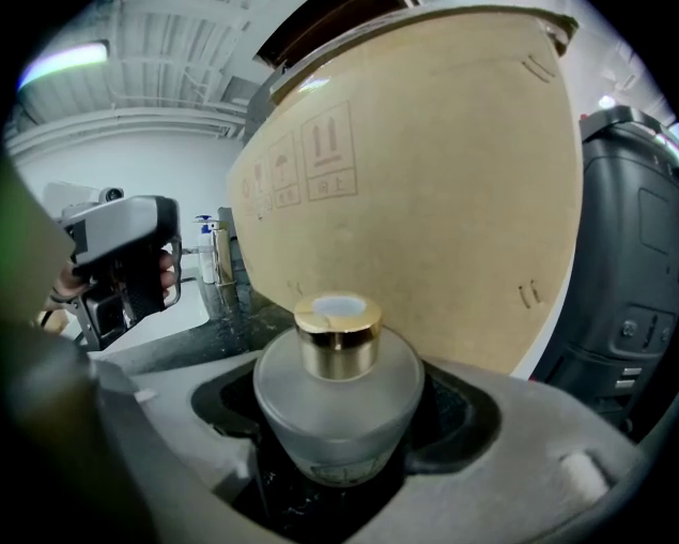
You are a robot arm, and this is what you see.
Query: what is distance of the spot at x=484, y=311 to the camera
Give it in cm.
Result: 7.6 cm
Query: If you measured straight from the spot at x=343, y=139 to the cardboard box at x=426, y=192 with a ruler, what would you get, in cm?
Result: 6.7 cm
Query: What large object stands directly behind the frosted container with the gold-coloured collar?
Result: A cardboard box
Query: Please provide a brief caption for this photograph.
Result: Wrist-camera view of a gripper around a frosted bottle
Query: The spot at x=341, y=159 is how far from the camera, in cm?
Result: 10.0 cm
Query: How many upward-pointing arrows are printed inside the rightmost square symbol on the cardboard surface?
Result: There are two upward-pointing arrows.
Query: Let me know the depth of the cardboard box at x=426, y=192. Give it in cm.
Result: 7.7 cm
